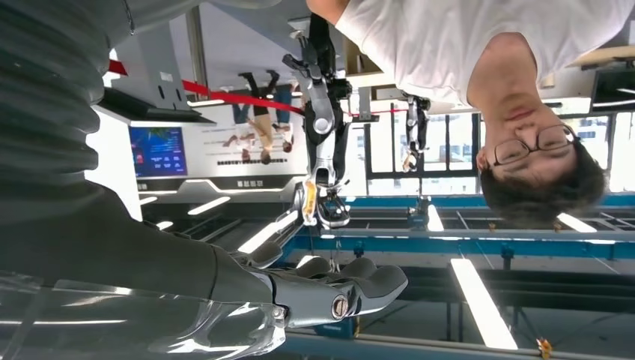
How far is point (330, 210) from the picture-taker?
2039 millimetres

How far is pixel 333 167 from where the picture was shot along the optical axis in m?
1.788

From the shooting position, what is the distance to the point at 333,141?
69.01 inches

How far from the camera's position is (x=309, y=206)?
1.988 metres

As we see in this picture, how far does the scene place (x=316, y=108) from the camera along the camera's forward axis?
1.697 m

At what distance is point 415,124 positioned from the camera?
11.818 feet
